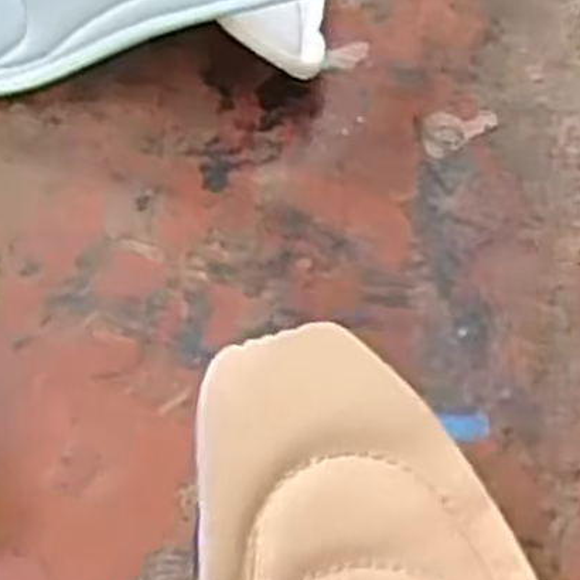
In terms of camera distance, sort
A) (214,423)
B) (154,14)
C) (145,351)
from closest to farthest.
(214,423) < (145,351) < (154,14)

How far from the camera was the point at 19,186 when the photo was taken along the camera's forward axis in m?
0.380

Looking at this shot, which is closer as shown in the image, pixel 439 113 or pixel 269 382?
pixel 269 382

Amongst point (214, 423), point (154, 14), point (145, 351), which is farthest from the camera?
point (154, 14)

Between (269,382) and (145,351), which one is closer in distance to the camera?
(269,382)

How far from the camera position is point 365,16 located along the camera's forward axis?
432mm

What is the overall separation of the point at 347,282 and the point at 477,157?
0.074 meters

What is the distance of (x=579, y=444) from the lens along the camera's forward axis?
1.087 feet

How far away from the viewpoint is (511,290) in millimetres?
363

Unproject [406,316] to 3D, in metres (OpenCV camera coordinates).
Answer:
(0.038, 0.009, 0.358)

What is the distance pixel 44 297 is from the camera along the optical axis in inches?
13.98

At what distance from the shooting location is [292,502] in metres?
0.250

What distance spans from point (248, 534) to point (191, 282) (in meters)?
0.130

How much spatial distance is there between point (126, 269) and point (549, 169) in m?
0.155

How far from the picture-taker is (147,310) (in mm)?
353

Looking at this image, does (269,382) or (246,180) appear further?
(246,180)

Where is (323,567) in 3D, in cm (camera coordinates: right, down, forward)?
(0.8, 6.3, 24.9)

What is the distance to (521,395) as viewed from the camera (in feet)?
1.117

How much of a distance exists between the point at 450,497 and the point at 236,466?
52 mm

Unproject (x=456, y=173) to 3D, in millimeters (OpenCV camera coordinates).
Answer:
(59, -42, 390)

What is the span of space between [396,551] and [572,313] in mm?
134

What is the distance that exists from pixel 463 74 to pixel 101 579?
0.757 feet

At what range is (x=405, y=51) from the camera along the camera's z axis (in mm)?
422
